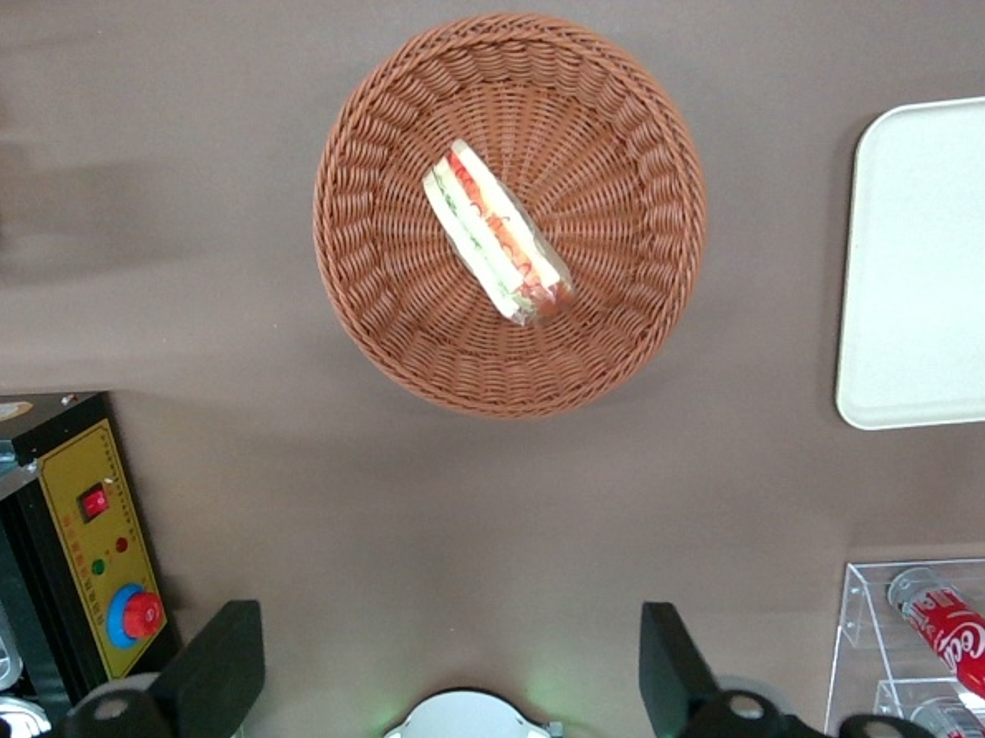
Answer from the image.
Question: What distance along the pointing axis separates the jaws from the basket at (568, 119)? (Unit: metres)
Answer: 0.365 metres.

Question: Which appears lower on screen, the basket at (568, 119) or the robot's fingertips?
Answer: The robot's fingertips.

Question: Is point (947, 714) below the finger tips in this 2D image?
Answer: Yes.

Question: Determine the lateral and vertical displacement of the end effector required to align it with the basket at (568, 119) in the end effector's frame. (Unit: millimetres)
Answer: Right: 63 millimetres, then up: 213 millimetres.

